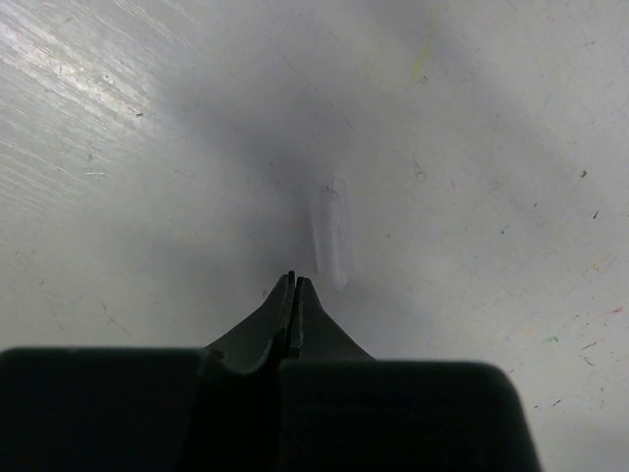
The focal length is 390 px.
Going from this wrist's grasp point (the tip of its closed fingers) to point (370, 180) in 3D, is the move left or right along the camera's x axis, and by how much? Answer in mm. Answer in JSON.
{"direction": "right", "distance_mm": 27}

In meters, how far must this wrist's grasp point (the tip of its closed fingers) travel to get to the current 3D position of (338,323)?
0.037

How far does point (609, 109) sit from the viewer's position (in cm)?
14.7

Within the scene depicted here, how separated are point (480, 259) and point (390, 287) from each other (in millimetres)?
43

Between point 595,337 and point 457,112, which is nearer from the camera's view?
point 457,112

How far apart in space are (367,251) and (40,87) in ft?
0.395

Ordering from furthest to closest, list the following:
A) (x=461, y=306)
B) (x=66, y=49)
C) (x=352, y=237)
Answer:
(x=461, y=306), (x=352, y=237), (x=66, y=49)

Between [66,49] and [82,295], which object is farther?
[82,295]

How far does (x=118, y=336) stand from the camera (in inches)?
6.07

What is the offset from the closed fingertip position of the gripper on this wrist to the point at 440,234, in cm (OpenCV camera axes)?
(5.9, -1.9, 1.2)

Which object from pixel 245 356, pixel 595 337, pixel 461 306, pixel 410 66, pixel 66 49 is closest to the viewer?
pixel 245 356

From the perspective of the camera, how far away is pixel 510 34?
12.5 centimetres

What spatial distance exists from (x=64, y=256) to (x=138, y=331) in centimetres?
4.2

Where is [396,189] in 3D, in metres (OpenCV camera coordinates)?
(0.032, -0.019, 0.146)

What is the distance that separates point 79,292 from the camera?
0.140 m

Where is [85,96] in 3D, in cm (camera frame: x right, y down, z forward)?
(-6.5, -4.1, 10.9)

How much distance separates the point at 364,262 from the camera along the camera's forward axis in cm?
16.0

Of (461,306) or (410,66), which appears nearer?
(410,66)

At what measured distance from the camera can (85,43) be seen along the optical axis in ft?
0.338

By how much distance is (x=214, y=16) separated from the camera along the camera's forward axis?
10.6cm

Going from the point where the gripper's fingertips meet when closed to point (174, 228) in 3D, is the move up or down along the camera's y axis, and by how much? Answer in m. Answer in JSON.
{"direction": "up", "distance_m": 0.021}

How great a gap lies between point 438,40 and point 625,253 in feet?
0.504

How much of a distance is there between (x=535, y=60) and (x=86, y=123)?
147 millimetres

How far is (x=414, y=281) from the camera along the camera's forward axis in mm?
171

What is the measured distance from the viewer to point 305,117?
0.125 m

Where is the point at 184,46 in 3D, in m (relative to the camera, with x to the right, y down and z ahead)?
(-0.036, -0.054, 0.108)

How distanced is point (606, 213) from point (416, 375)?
192 mm
